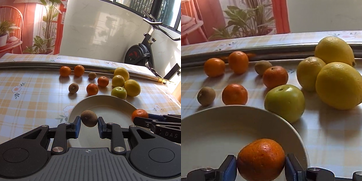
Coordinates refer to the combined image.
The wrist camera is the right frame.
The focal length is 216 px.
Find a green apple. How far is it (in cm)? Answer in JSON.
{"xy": [284, 103], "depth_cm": 23.9}
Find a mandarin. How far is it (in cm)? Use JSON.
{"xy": [261, 160], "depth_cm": 12.7}
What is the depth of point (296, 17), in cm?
134.3
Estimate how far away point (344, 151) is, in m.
0.210
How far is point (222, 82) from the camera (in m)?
0.375
